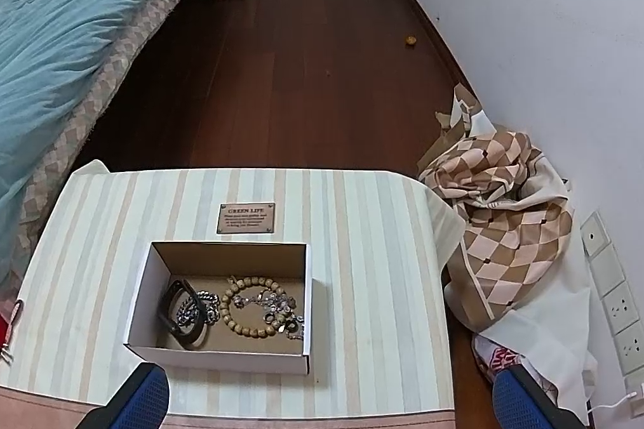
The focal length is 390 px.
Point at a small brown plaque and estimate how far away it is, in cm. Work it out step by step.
Location: (253, 217)
Endpoints: (219, 218), (274, 217)
Apparent span = √((274 - 219)² + (218 - 217)²) = 55 px
Real span ≈ 7.4 cm
Distance from the camera = focal length × real span / apparent span = 390 × 7.4 / 55 = 52.5 cm
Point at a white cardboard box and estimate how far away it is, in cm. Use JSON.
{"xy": [204, 263], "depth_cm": 43.1}
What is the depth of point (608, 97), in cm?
61.7
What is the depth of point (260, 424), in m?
0.371
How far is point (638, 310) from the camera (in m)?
0.584
